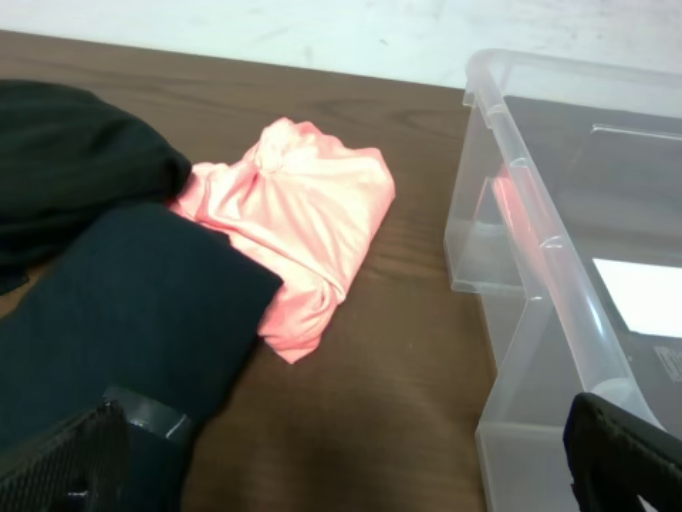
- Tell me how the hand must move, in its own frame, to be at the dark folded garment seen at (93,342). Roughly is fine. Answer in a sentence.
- Shift 12 cm to the left, 6 cm down and 11 cm forward.
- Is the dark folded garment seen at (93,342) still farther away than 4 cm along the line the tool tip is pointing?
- yes
